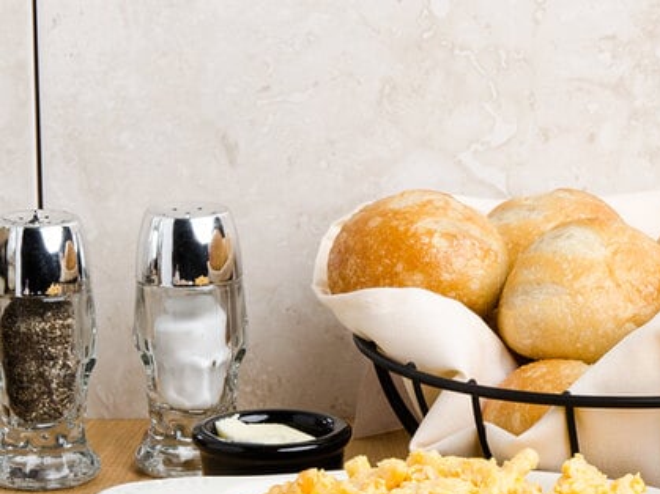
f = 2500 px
**Can you tell how far the white cloth napkin liner at [643, 367] is from the camera? [m] Reply in plain English.**
0.896 m or so.

**Which is the far one, the black wire bread basket at [572, 406] or the salt shaker at [188, 328]? Reply in plain English.**
That's the salt shaker.

**Measure longest side of the salt shaker at [188, 328]. [m] Reply in plain English.**
Approximately 0.113 m.

**Can you tell whether the salt shaker at [188, 328] is broader than 0.02 m?**
yes

